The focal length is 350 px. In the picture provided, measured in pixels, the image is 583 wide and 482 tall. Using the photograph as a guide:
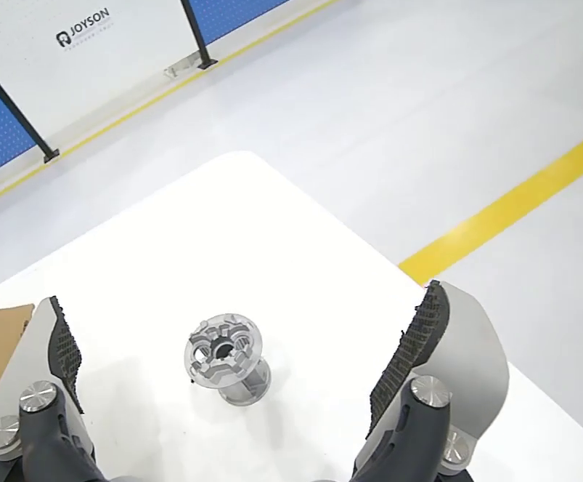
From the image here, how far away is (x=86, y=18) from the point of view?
2159 mm

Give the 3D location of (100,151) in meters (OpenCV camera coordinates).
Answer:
(-1.259, -0.588, 2.171)

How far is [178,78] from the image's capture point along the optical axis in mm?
2655

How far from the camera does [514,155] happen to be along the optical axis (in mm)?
1297

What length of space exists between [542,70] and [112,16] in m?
2.458

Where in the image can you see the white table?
(303, 230)

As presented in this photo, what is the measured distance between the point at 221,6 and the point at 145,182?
1604mm

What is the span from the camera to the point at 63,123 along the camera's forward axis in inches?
92.73

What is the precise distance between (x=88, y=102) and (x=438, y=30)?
2.288 m

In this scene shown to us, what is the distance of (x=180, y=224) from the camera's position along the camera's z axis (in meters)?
0.440

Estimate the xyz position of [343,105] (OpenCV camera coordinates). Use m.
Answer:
(0.231, -0.658, 1.786)

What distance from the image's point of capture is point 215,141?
1871 mm

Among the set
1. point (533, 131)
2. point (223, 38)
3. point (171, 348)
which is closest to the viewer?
point (171, 348)

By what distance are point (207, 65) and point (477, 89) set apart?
1.895 meters

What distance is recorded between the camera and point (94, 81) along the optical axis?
7.680 feet

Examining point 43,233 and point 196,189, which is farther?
point 43,233

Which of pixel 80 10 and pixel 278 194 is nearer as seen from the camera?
pixel 278 194

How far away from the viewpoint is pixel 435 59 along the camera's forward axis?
186.6 centimetres
